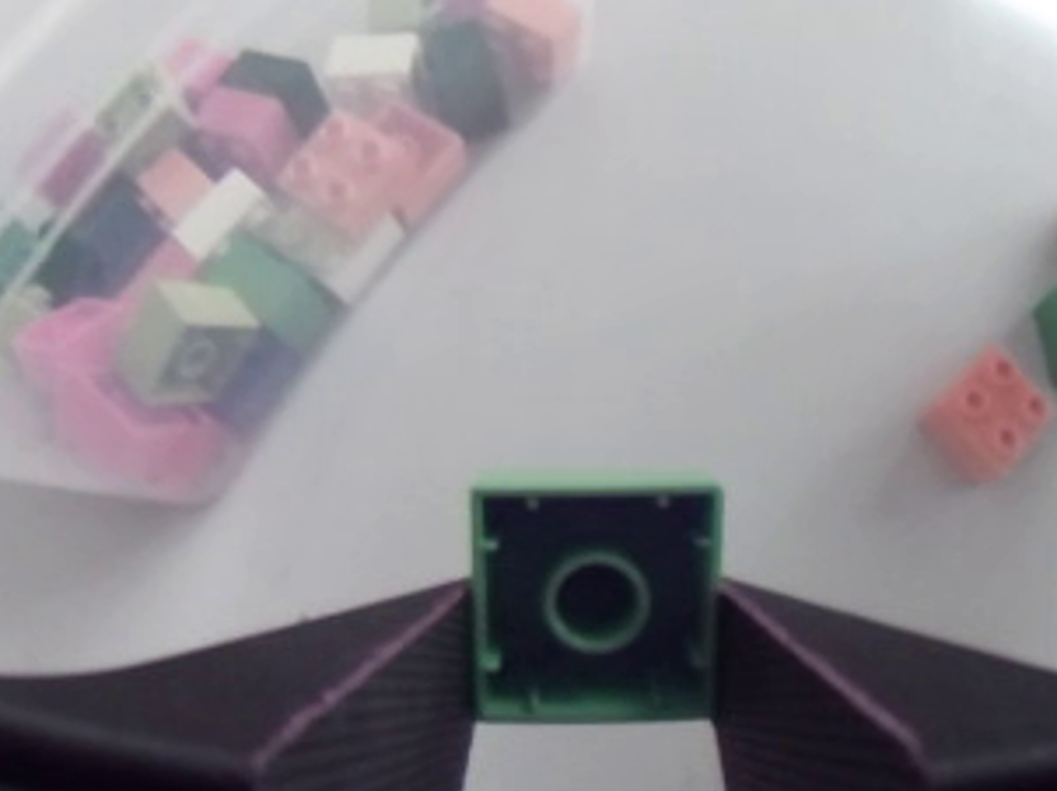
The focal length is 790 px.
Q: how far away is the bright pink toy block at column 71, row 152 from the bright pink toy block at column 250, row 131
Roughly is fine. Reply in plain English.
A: ~52mm
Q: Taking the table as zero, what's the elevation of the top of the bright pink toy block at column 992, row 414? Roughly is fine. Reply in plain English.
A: Its top is 23mm up.
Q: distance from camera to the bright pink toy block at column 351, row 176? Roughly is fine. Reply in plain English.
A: Roughly 211mm from the viewpoint.
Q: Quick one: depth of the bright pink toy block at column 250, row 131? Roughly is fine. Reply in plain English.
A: The camera is 155mm from the bright pink toy block at column 250, row 131.
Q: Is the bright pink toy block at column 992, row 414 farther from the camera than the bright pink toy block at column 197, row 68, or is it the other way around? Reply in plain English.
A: The bright pink toy block at column 992, row 414 is more distant.
